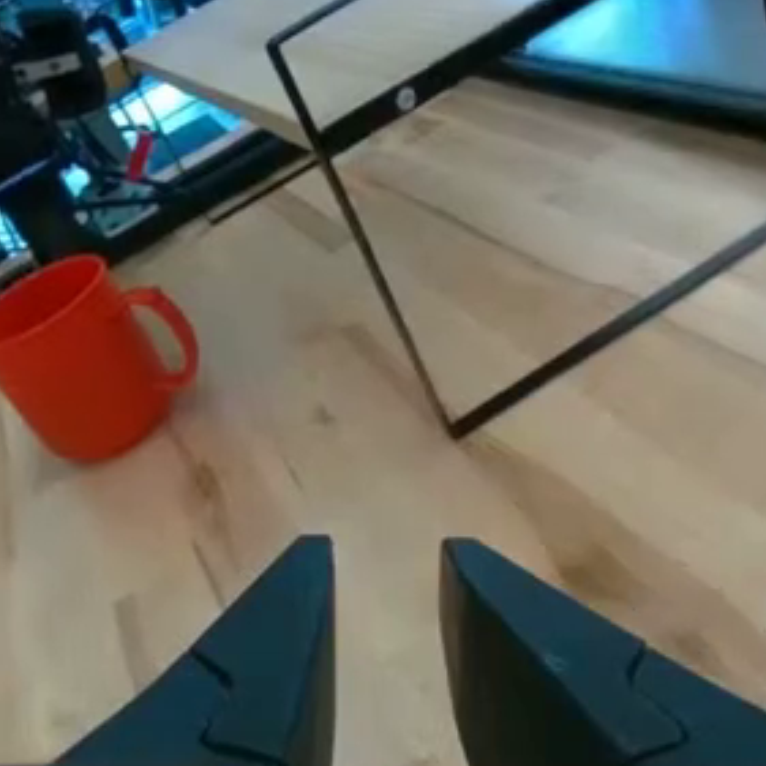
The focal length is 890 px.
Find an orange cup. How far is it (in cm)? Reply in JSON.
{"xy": [64, 353], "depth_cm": 45.8}
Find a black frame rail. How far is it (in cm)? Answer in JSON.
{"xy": [347, 129], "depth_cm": 31.4}
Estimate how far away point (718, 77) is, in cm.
51.4
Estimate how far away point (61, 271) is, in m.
0.509
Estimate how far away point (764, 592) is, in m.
0.270
